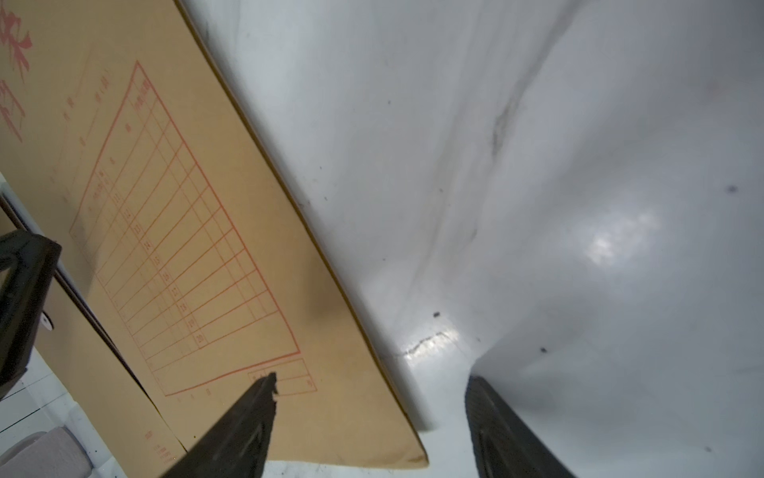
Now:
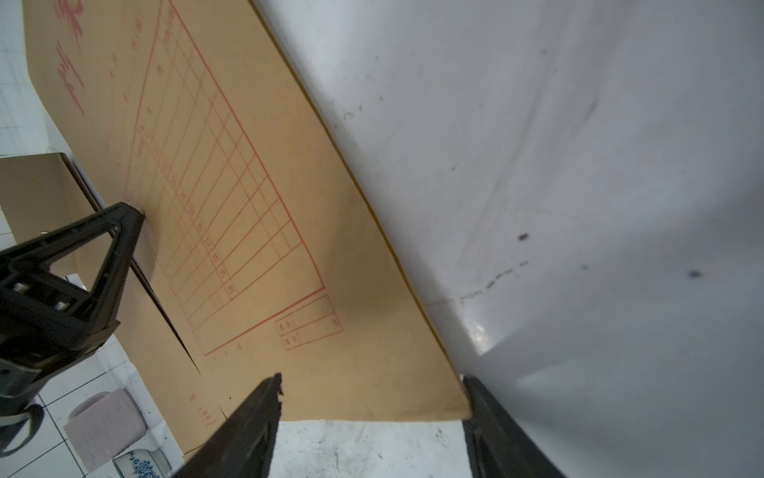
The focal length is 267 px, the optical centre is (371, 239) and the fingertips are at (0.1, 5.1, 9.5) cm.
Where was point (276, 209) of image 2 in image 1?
[252, 278]
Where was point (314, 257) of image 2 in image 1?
[290, 325]
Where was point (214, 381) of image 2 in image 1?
[176, 421]
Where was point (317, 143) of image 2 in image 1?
[295, 235]
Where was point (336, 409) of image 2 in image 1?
[310, 454]
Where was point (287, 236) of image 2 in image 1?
[263, 302]
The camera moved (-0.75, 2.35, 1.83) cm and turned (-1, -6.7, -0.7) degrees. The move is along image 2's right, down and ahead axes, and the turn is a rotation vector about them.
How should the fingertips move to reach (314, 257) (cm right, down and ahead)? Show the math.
Same point in image 1: (290, 325)
Lens distortion: small, but non-square pixels can throw off triangulation
Estimated depth: about 11.2 cm
Right of the camera = (x - centre x) * depth / focal length = (314 - 371) * 11.2 / 267 = -2.4 cm
Down from the camera = (y - centre y) * depth / focal length = (257 - 239) * 11.2 / 267 = 0.8 cm
Offset = (right, down, depth) - fingertips = (-2.4, 0.8, 11.2) - (0.1, 5.1, 9.5) = (-2.5, -4.3, 1.7) cm
Between the fingers? no
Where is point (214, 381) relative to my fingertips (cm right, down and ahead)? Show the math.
Same point in image 1: (176, 421)
Lens distortion: small, but non-square pixels can throw off triangulation
Estimated depth: about 22.5 cm
Right of the camera: about -13.3 cm
Down from the camera: about 11.2 cm
Offset = (right, down, depth) - fingertips = (-13.3, 11.2, 22.5) - (0.1, 5.1, 9.5) = (-13.4, 6.1, 13.0) cm
Between the fingers? no
